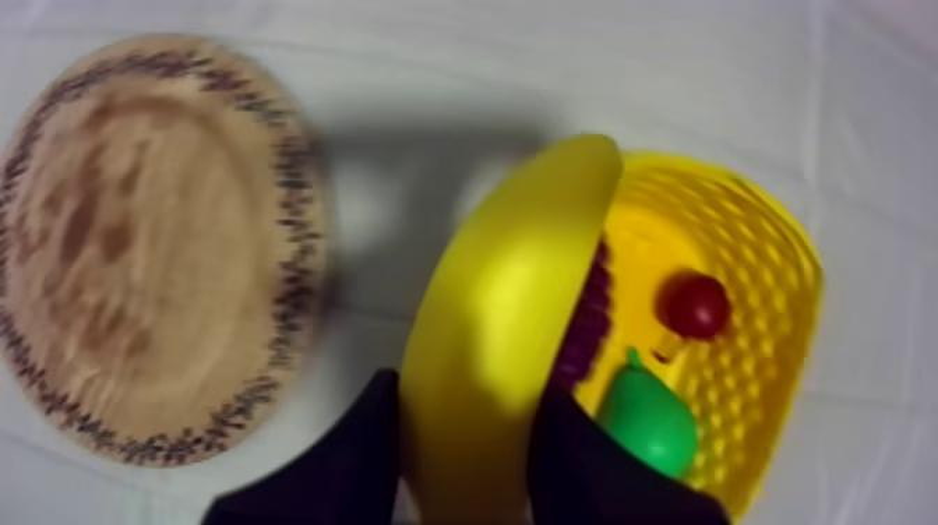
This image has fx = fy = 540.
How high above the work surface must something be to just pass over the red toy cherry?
0.042 m
